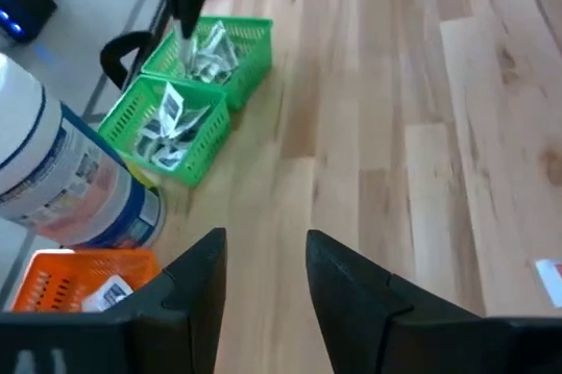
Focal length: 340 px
Input: Where would you grab the stray packet located at [556, 270], its left or right side, to pull it out toward the nearest side edge of the image?
Output: right
Input: Which direction in the picture, left or right, would the stray packet located at [556, 270] travel if it were pushed directly toward the gripper?
Output: left
